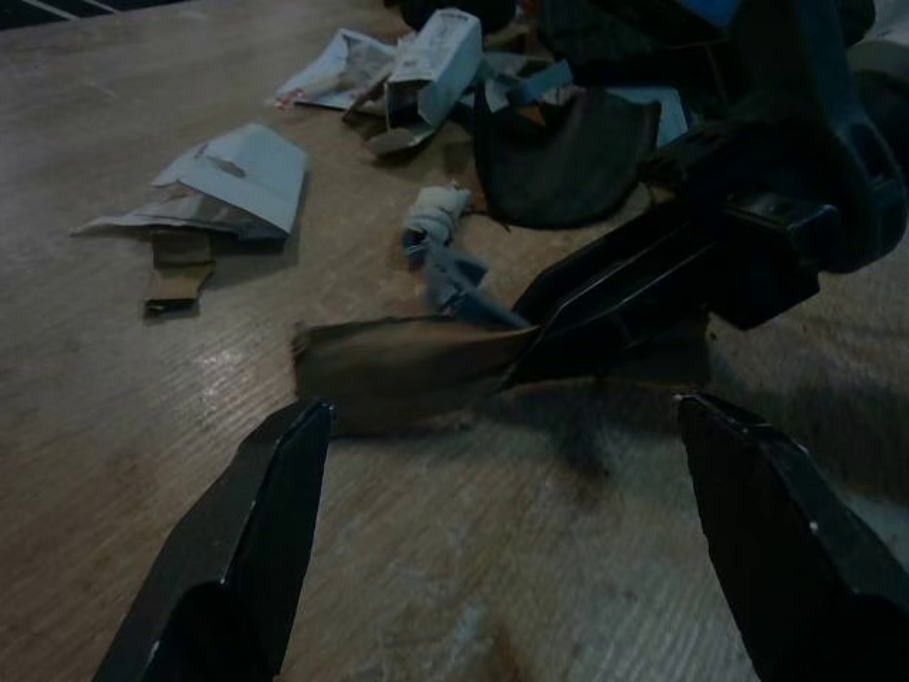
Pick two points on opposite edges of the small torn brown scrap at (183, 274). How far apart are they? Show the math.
Real size: about 2.3 cm
Edges: (152, 271), (207, 277)
Apparent size = sqrt((207 - 152)^2 + (277 - 271)^2) = 55 px
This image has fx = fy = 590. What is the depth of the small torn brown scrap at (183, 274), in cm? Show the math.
Depth = focal length * real size / apparent size = 590 * 2.3 / 55 = 24.7 cm
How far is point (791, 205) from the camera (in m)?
0.151
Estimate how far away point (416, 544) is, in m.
0.157
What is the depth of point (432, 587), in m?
0.148
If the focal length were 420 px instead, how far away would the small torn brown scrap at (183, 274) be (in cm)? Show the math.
Depth = focal length * real size / apparent size = 420 * 2.3 / 55 = 17.6 cm
